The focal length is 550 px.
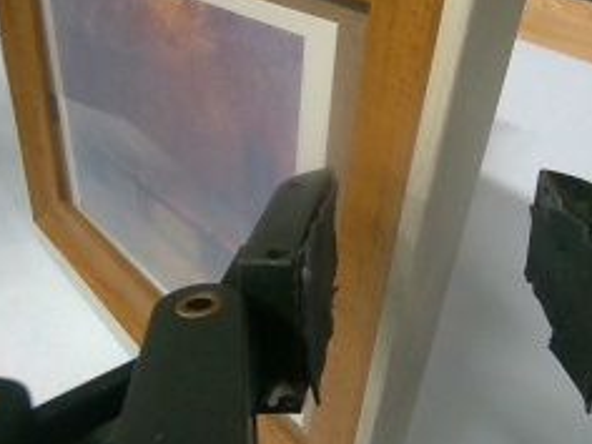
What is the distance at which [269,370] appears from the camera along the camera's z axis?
0.079 meters

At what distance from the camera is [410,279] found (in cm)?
9.4

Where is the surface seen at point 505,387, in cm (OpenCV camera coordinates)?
(8.2, 6.5, 20.7)

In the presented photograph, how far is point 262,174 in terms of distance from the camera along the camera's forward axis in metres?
0.146

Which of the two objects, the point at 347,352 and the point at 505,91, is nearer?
the point at 347,352

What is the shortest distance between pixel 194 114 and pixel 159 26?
0.030 meters

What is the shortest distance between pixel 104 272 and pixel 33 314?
0.058 m

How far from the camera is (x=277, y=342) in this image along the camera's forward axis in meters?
0.078

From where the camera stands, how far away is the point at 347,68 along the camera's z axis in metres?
0.098

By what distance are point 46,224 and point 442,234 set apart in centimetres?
26.0

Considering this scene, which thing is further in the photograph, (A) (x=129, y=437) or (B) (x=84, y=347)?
(B) (x=84, y=347)

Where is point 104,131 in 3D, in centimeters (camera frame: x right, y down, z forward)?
(-7.6, -3.7, 23.1)

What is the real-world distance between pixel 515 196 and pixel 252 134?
0.173m

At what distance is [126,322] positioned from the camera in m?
0.254

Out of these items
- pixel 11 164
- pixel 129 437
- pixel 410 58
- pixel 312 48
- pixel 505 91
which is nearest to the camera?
pixel 129 437

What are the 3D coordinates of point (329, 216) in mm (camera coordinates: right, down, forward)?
(6, -1, 92)

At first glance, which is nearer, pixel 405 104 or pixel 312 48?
pixel 405 104

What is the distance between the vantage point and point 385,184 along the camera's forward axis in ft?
0.306

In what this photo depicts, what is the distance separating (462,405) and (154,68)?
0.165 m

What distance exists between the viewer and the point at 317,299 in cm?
8.2

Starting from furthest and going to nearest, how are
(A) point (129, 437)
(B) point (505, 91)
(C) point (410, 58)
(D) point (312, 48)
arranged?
(B) point (505, 91), (D) point (312, 48), (C) point (410, 58), (A) point (129, 437)

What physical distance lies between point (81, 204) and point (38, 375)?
0.266 feet

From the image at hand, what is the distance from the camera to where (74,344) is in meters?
0.280
